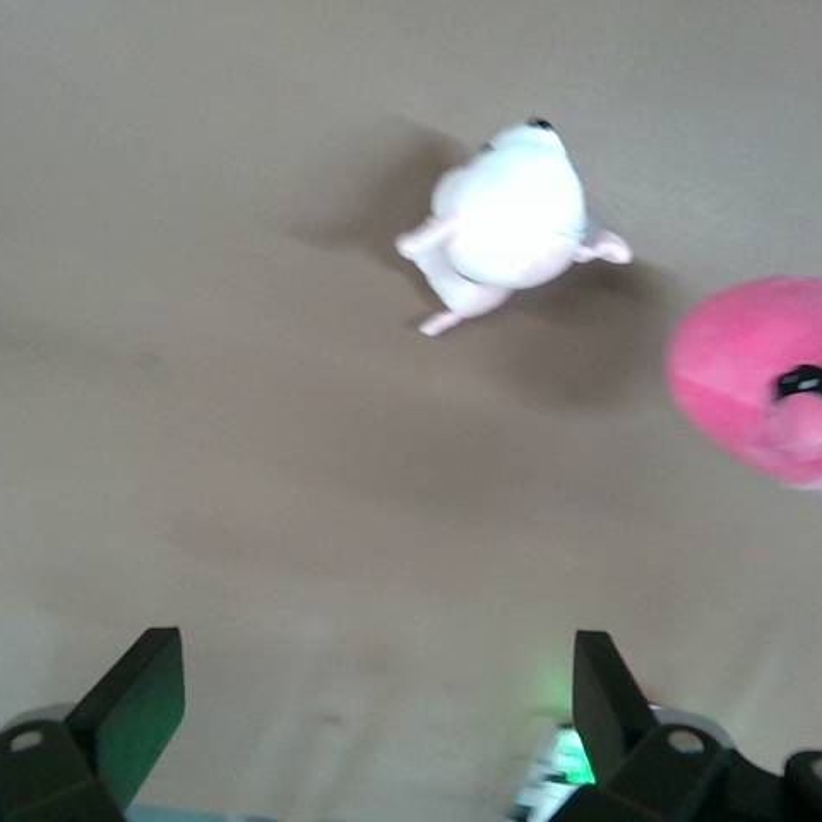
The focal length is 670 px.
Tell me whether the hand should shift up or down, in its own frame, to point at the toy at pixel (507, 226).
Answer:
It's up.
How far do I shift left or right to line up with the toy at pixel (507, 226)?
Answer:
Maybe 6.8 centimetres right.
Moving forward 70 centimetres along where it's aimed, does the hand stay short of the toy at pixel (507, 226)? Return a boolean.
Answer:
false
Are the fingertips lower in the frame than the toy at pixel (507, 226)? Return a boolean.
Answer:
True.
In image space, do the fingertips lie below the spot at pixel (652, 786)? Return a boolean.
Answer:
False.
